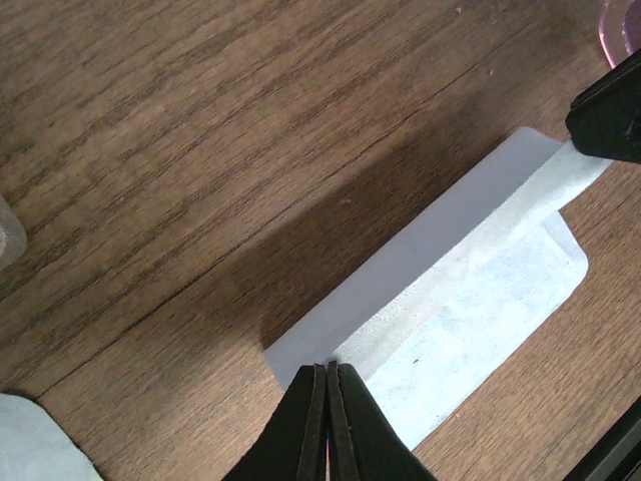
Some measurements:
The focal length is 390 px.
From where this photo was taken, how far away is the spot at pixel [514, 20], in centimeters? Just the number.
16.3
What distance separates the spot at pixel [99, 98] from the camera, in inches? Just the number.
5.0
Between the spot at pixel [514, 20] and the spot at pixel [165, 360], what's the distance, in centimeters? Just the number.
19.2
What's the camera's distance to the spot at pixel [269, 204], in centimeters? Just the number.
14.2
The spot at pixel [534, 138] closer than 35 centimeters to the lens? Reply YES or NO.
YES
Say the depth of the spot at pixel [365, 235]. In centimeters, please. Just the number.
15.1
